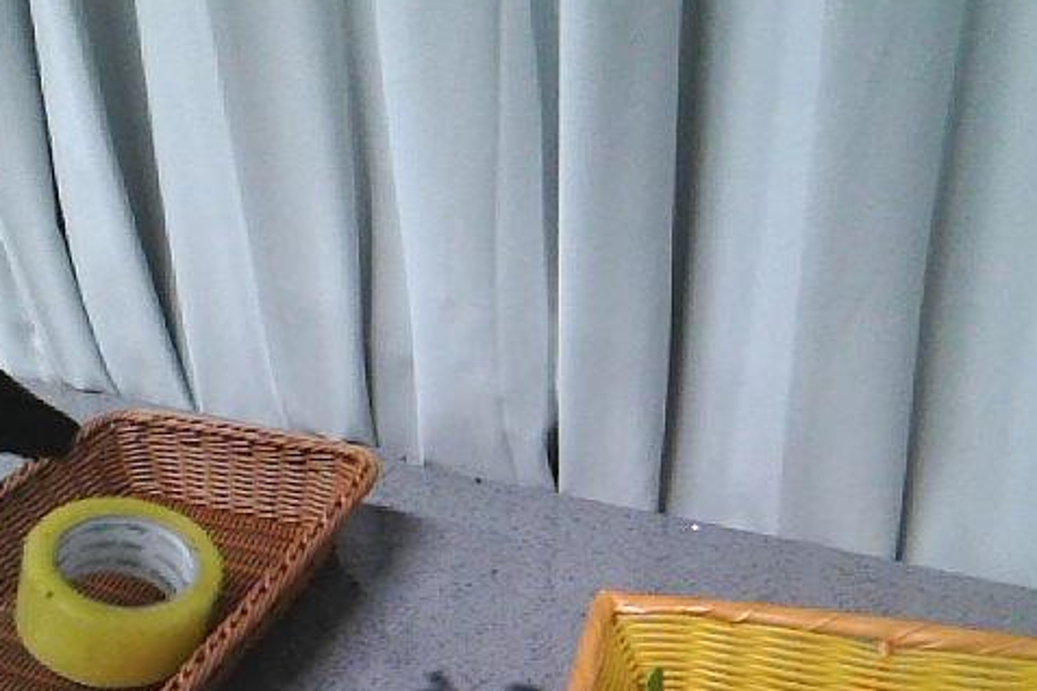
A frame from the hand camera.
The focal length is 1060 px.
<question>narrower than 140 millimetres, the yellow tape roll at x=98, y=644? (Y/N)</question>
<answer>Y</answer>
